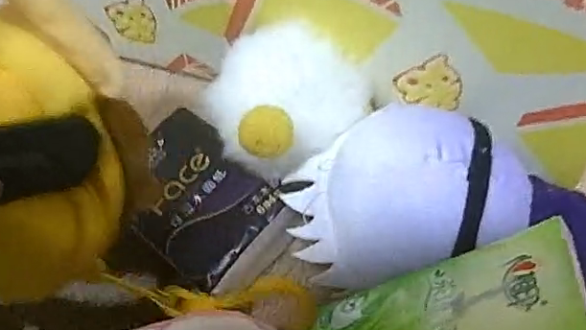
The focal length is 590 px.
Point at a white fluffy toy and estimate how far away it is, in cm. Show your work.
Position in the image: (285, 93)
Edge pixels: (234, 41), (325, 148)
Apparent size = sqrt((325 - 234)**2 + (148 - 41)**2) = 140 px
Actual size ~ 4.6 cm
Depth = focal length * actual size / apparent size = 590 * 4.6 / 140 = 19.4 cm
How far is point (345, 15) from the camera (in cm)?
18.4
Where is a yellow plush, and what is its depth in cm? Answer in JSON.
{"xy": [29, 58], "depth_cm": 13.8}
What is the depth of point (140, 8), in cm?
23.6
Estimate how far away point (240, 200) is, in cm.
19.1
